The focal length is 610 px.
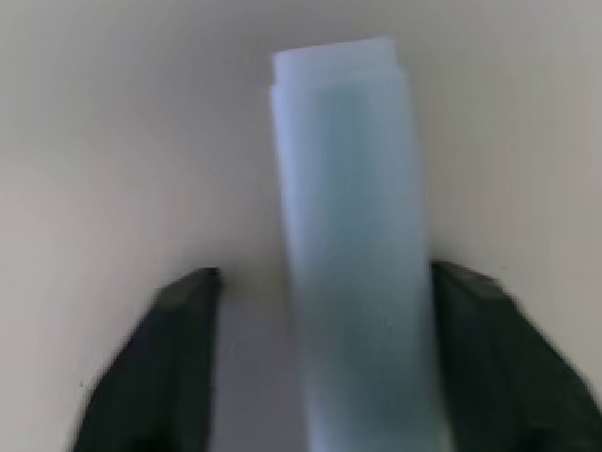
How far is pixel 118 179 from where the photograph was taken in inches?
4.80

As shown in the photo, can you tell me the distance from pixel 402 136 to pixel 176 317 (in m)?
0.05

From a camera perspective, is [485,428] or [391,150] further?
[391,150]

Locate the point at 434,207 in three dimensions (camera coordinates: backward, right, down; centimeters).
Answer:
(-12.1, 2.6, -0.3)

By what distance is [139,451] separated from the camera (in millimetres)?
74

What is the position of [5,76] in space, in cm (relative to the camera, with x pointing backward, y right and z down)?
(-12.2, -5.9, -3.0)

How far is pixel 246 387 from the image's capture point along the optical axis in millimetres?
123

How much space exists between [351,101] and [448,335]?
1.81 inches

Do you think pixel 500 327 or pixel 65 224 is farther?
pixel 65 224

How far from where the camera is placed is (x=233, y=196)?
12.3 centimetres

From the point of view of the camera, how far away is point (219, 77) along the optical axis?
4.80 inches

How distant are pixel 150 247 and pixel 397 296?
1.96 inches

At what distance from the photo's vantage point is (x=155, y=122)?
122 mm

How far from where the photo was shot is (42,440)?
121 mm

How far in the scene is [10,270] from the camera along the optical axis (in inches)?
4.82

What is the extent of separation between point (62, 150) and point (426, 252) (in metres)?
0.07

